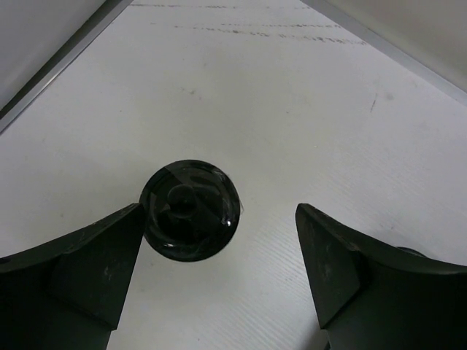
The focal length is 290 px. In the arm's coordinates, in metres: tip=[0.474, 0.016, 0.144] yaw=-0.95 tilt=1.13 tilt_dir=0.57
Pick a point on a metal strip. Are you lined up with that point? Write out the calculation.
Metal strip: at (58, 62)
Spot straight below the gripper: (217, 214)
Gap right in the image ≈ -0.168 m
Gap up in the image ≈ 0.180 m
Image right, in the arm's axes = (cos(yaw), sin(yaw)) = (cos(-0.95), sin(-0.95)) = (0.582, -0.813)
Image up, in the arm's axes = (-sin(yaw), cos(yaw)) = (0.813, 0.582)
Move = gap right · image right + gap up · image up = -0.168 · (0.582, -0.813) + 0.180 · (0.813, 0.582) = (0.049, 0.241) m
Goal = tip + move = (0.474, 0.016) + (0.049, 0.241) = (0.523, 0.257) m
Length of the move = √(0.049² + 0.241²) = 0.246 m
Lined up (within 0.02 m)? 0.246 ≥ 0.02, so no
